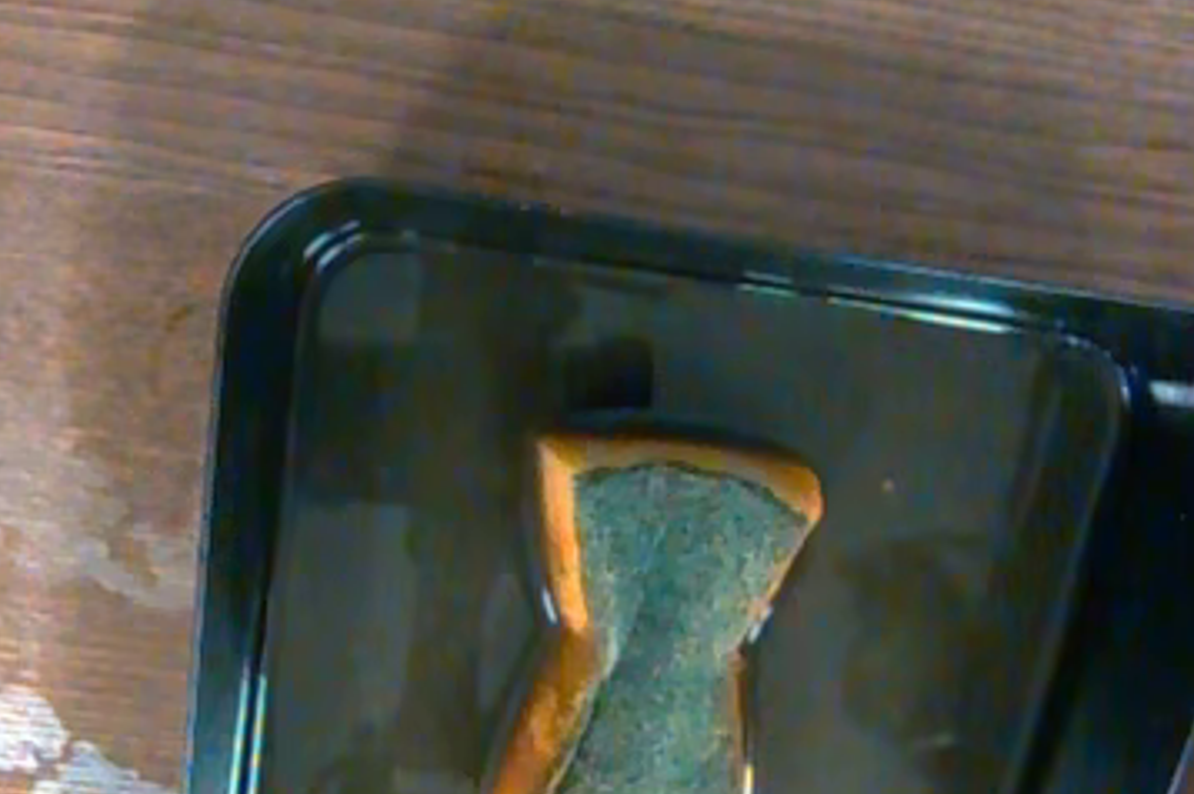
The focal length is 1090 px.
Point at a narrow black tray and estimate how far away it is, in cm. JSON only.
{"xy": [1042, 432], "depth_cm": 22.6}
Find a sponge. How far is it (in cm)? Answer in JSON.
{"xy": [678, 518], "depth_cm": 20.5}
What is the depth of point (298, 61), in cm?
21.4
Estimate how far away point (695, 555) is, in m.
0.207
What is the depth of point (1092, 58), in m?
0.209
